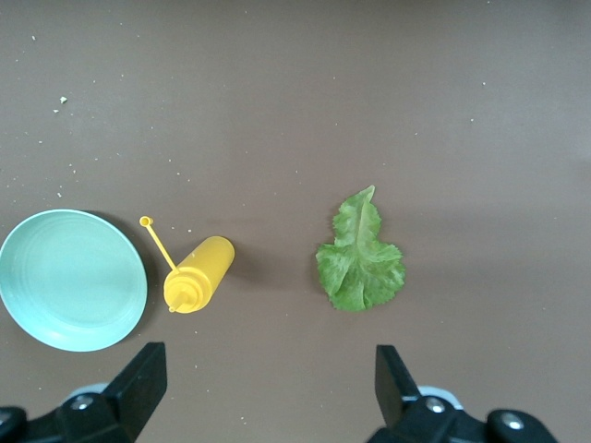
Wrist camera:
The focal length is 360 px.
**Question:** If the column index for the green lettuce leaf were accidentally copied from the yellow squeeze bottle @ x=191, y=281, would it be too large or too small, with columns numbered left to right?
**Answer:** Too small.

**Question:** Suppose someone exchanges the positions of the yellow squeeze bottle @ x=191, y=281 and the green lettuce leaf; where would the green lettuce leaf sit relative to the yellow squeeze bottle @ x=191, y=281 in the photo, right or left?
**Answer:** Left.

